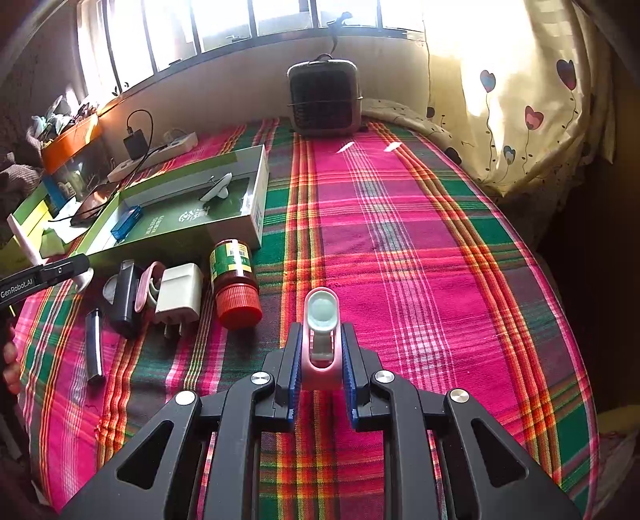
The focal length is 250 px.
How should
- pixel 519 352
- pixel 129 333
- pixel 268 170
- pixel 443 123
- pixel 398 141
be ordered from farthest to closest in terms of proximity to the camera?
pixel 443 123 > pixel 398 141 > pixel 268 170 > pixel 129 333 > pixel 519 352

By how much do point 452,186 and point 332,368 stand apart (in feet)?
0.811

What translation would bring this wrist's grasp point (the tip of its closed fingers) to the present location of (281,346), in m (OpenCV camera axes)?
(-0.023, 0.011, 0.014)

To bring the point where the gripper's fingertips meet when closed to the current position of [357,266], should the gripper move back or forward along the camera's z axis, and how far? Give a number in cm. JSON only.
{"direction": "forward", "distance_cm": 4.9}

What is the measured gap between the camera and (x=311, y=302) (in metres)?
0.119

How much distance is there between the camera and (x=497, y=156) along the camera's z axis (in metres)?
0.320

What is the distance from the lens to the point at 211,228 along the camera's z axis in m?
0.178

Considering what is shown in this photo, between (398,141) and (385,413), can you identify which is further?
(398,141)

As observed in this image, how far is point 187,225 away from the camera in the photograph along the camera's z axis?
0.236 m

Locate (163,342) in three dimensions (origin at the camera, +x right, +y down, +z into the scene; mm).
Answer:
(-114, 54, 149)

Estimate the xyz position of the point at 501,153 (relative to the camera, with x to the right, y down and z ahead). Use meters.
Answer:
(0.323, -0.204, 0.311)

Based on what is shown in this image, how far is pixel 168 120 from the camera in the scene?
1.544 feet

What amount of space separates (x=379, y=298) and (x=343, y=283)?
0.088 feet

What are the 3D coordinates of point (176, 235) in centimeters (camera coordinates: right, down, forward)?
(-11.7, -2.7, 17.8)

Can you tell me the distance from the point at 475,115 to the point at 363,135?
23.5 cm

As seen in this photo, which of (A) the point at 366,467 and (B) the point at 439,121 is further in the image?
(B) the point at 439,121

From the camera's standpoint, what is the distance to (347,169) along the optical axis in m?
0.279

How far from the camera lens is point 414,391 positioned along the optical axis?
0.069 m

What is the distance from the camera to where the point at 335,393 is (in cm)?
12.1

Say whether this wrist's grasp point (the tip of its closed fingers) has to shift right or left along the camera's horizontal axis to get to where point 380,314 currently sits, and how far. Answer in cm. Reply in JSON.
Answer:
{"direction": "right", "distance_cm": 3.8}

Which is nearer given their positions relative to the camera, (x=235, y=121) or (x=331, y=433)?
(x=331, y=433)

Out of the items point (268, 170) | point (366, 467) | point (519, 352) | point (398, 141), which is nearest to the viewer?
point (366, 467)

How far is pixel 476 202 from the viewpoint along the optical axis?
0.219 meters

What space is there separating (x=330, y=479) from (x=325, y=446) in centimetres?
1.9

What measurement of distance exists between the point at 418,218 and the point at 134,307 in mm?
252

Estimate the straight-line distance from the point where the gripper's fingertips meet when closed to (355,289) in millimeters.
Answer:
49

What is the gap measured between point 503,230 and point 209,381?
275 millimetres
